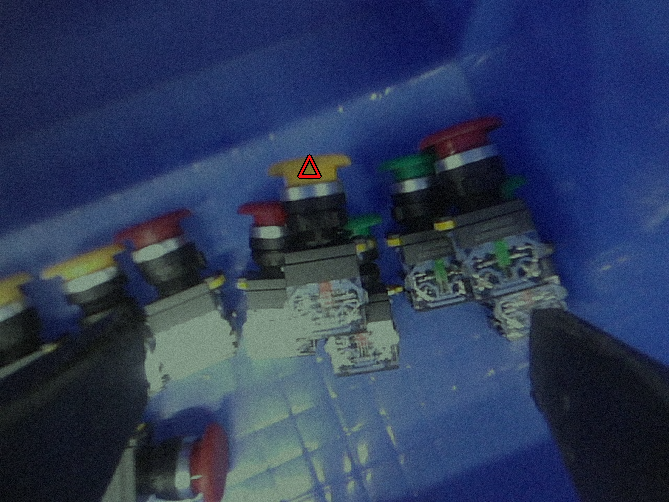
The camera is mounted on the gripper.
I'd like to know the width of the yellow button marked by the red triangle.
1.2 centimetres
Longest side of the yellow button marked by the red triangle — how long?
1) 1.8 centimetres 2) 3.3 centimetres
2
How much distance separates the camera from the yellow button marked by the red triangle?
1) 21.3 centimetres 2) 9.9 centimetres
1
